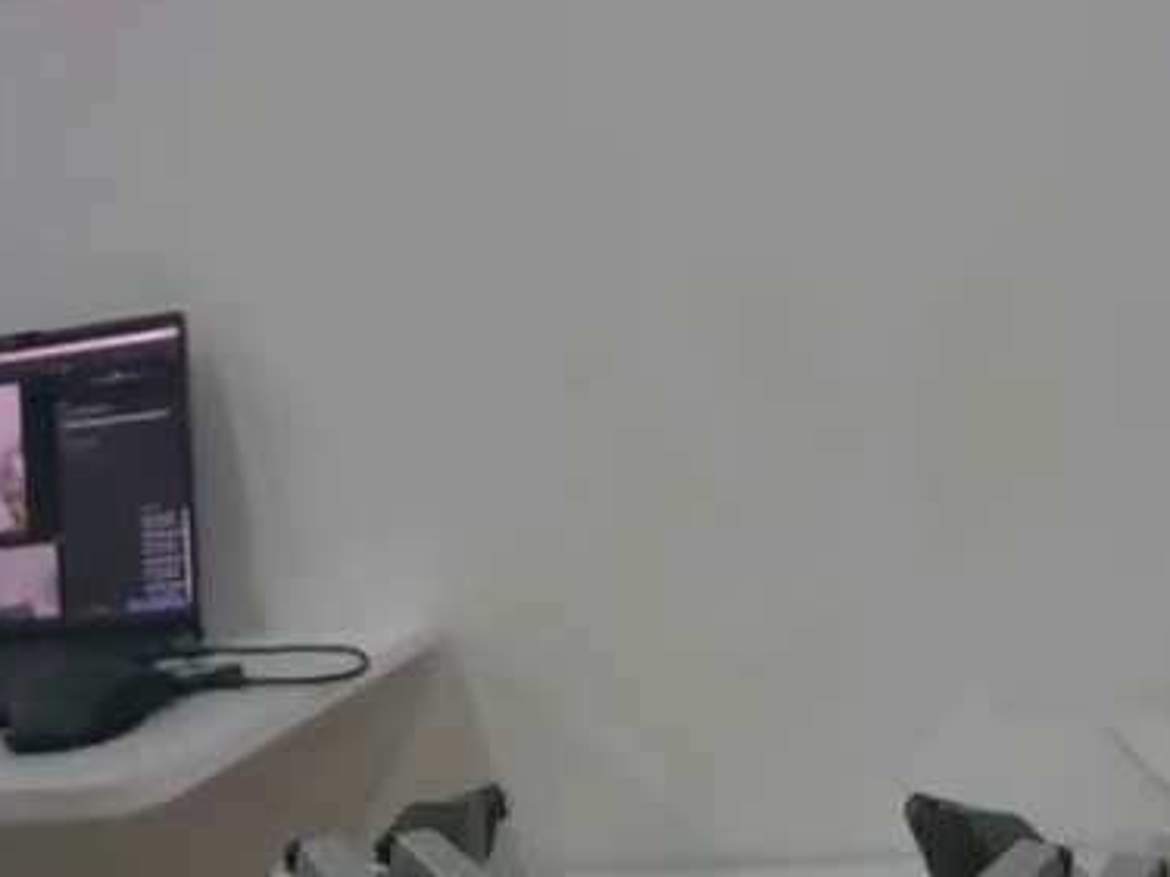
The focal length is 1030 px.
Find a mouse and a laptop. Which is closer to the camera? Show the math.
Mouse: at (79, 700), depth ≈ 54.9 cm
Laptop: at (1, 450), depth ≈ 82.1 cm
Comparison: 54.9 < 82.1
Answer: mouse
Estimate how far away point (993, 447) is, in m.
0.708
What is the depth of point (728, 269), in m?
0.731
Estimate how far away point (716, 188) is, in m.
0.727
